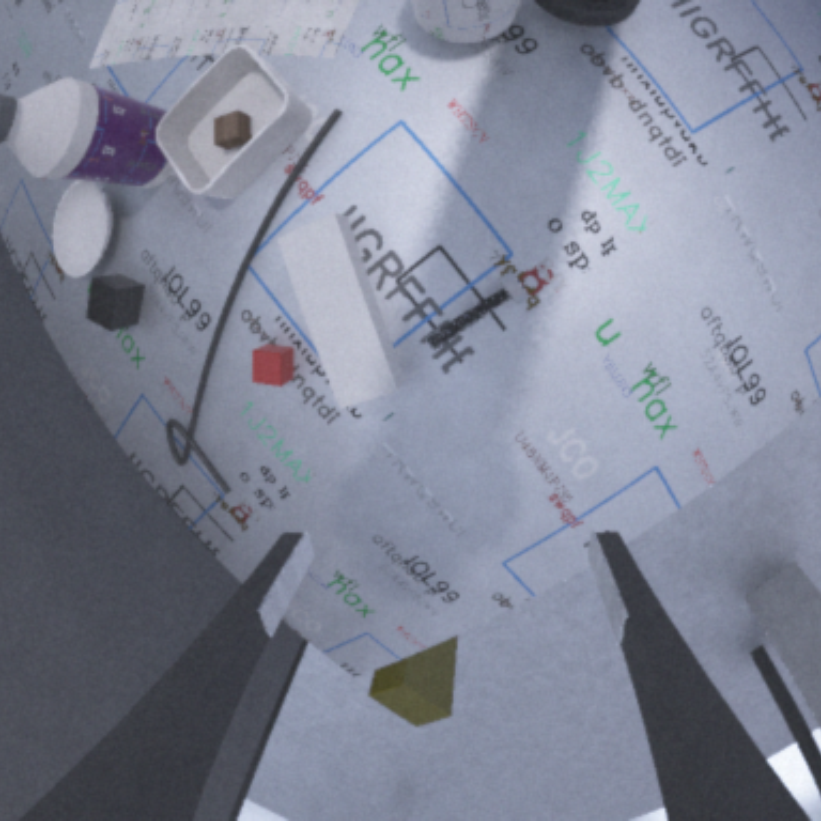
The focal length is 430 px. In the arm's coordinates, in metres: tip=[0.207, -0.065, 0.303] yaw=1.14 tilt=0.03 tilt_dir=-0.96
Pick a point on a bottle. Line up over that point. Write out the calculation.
Bottle: pixel (84, 137)
Spot straight below the gripper: (470, 368)
Offset right in the picture ≈ -0.230 m
Offset up in the picture ≈ 0.191 m
Picture right, in the arm's axes = (cos(yaw), sin(yaw)) = (cos(1.14), sin(1.14)) = (0.418, 0.909)
Picture up, in the arm's axes = (-sin(yaw), cos(yaw)) = (-0.909, 0.418)
Move = offset right * picture right + offset up * picture up = -0.230 * (0.418, 0.909) + 0.191 * (-0.909, 0.418) = (-0.270, -0.129) m
Target = tip + move = (0.207, -0.065) + (-0.270, -0.129) = (-0.063, -0.194) m
Distance to move = sqrt((-0.270)^2 + (-0.129)^2) = 0.299 m
Lined up before moving (within 0.02 m)? 0.299 >= 0.02, so no
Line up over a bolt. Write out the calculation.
Bolt: pixel (477, 315)
Spot straight below the gripper: (470, 368)
Offset right in the picture ≈ 0.007 m
Offset up in the picture ≈ 0.040 m
Picture right, in the arm's axes = (cos(yaw), sin(yaw)) = (cos(1.14), sin(1.14)) = (0.418, 0.909)
Picture up, in the arm's axes = (-sin(yaw), cos(yaw)) = (-0.909, 0.418)
Move = offset right * picture right + offset up * picture up = 0.007 * (0.418, 0.909) + 0.040 * (-0.909, 0.418) = (-0.033, 0.023) m
Target = tip + move = (0.207, -0.065) + (-0.033, 0.023) = (0.174, -0.042) m
Distance to move = sqrt((-0.033)^2 + 0.023^2) = 0.040 m
Lined up before moving (within 0.02 m)? 0.040 >= 0.02, so no
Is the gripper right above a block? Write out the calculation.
Block: pixel (341, 311)
Spot straight below the gripper: (470, 368)
Offset right in the picture ≈ -0.082 m
Offset up in the picture ≈ 0.048 m
Picture right, in the arm's axes = (cos(yaw), sin(yaw)) = (cos(1.14), sin(1.14)) = (0.418, 0.909)
Picture up, in the arm's axes = (-sin(yaw), cos(yaw)) = (-0.909, 0.418)
Move = offset right * picture right + offset up * picture up = -0.082 * (0.418, 0.909) + 0.048 * (-0.909, 0.418) = (-0.078, -0.054) m
Target = tip + move = (0.207, -0.065) + (-0.078, -0.054) = (0.129, -0.119) m
Distance to move = sqrt((-0.078)^2 + (-0.054)^2) = 0.095 m
Lined up (within 0.02 m)? 0.095 >= 0.02, so no
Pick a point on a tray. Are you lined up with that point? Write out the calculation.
Tray: pixel (219, 97)
Spot straight below the gripper: (470, 368)
Offset right in the picture ≈ -0.186 m
Offset up in the picture ≈ 0.232 m
Picture right, in the arm's axes = (cos(yaw), sin(yaw)) = (cos(1.14), sin(1.14)) = (0.418, 0.909)
Picture up, in the arm's axes = (-sin(yaw), cos(yaw)) = (-0.909, 0.418)
Move = offset right * picture right + offset up * picture up = -0.186 * (0.418, 0.909) + 0.232 * (-0.909, 0.418) = (-0.289, -0.072) m
Target = tip + move = (0.207, -0.065) + (-0.289, -0.072) = (-0.082, -0.137) m
Distance to move = sqrt((-0.289)^2 + (-0.072)^2) = 0.298 m
Lined up (within 0.02 m)? 0.298 >= 0.02, so no
